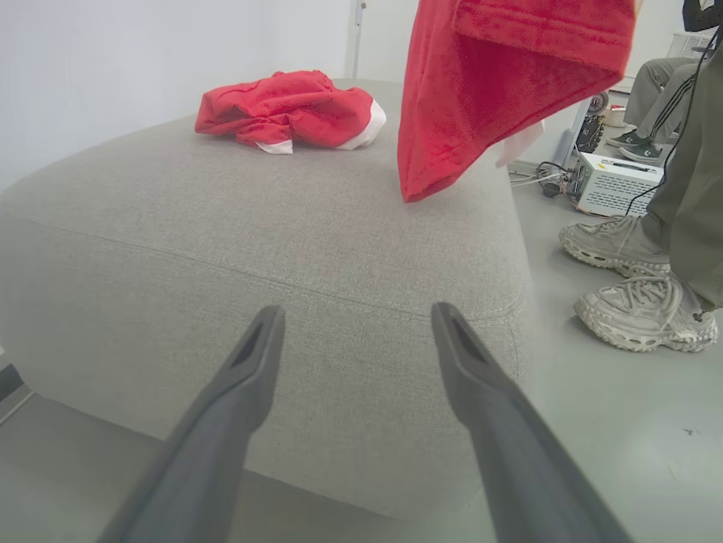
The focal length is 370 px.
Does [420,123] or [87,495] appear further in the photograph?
[87,495]

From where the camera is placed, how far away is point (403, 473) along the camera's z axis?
299 mm

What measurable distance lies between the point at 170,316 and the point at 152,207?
0.099 meters

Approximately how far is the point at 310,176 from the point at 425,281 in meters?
0.166

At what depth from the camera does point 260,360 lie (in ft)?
0.278

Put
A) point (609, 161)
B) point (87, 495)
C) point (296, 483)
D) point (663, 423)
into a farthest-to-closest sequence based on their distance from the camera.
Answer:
point (609, 161)
point (663, 423)
point (87, 495)
point (296, 483)

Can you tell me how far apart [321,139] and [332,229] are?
5.99 inches

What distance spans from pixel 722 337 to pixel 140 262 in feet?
3.768

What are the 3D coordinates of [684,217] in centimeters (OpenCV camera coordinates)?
(58.6, -9.9, 64.0)

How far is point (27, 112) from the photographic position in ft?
1.540

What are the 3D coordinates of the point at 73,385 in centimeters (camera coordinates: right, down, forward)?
(-30.1, 11.8, 37.1)

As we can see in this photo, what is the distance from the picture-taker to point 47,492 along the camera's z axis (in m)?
0.420

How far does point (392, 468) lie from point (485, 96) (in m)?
0.297

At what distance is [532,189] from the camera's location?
1493 mm

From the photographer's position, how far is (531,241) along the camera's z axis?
1.093 m

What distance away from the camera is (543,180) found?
4.883 feet

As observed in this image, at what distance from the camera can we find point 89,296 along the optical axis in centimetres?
30.1

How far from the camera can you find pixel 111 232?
302 mm

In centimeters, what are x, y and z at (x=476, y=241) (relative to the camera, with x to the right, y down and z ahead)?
(10.0, -2.6, 31.7)

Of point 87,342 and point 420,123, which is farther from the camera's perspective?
point 87,342

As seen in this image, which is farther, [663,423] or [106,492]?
[663,423]

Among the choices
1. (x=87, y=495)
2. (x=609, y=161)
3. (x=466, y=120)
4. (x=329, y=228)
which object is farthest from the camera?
(x=609, y=161)

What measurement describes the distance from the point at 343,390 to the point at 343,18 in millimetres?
1461
